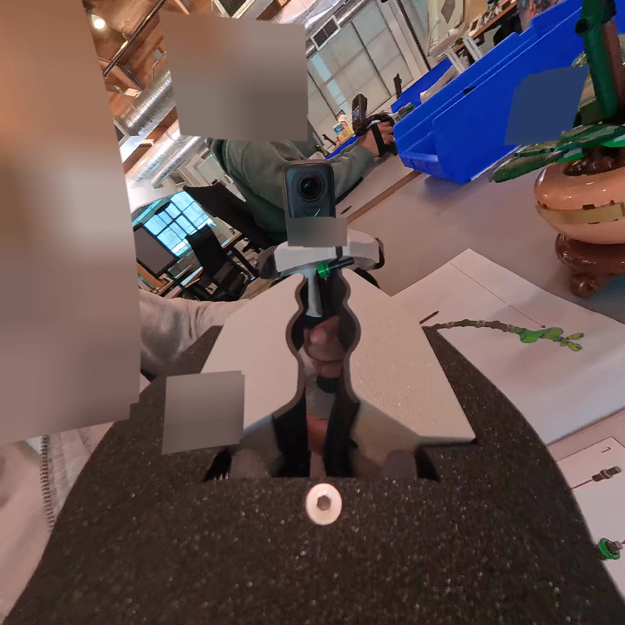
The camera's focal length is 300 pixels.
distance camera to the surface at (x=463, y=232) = 32.4 cm.
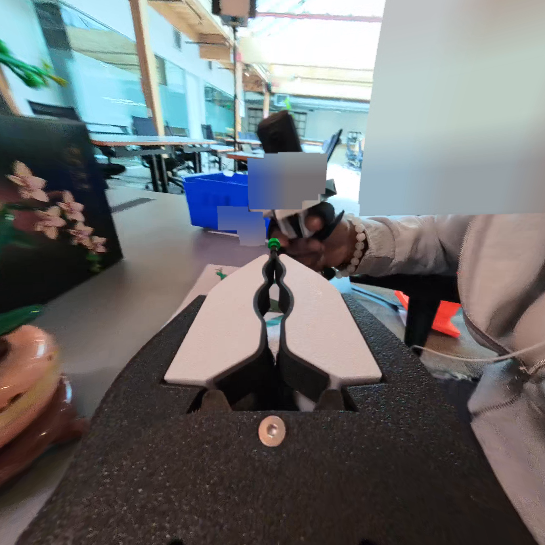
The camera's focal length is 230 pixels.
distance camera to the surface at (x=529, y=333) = 20.5 cm.
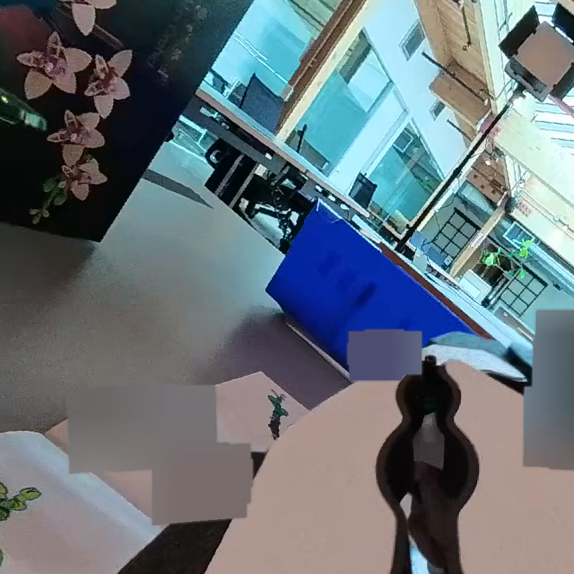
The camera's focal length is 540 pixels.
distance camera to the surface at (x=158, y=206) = 64.1 cm.
